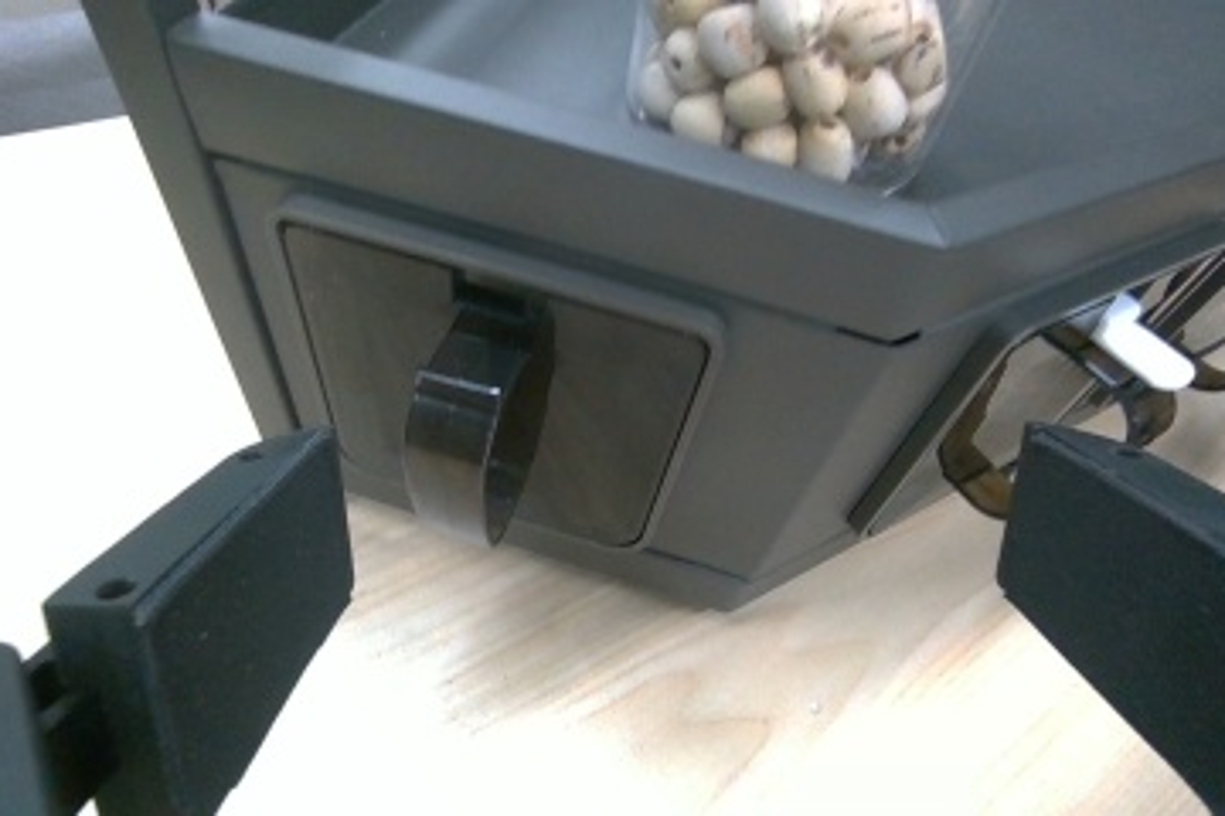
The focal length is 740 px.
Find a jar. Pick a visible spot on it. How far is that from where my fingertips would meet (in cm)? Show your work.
Where the fingertips would meet: at (665, 457), depth: about 11.4 cm
Jar: at (811, 83), depth: about 12.2 cm
Forward = object depth - fingertip depth = 12.2 - 11.4 = 0.8 cm
Right of the fingertips: about 2.5 cm
Down from the fingertips: about -6.2 cm
Total distance = sqrt(forward^2 + right^2 + down^2) = sqrt(0.8^2 + 2.5^2 + (-6.2)^2) = 6.7 cm
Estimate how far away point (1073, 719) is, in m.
0.206
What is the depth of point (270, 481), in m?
0.077
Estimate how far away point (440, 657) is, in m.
0.194
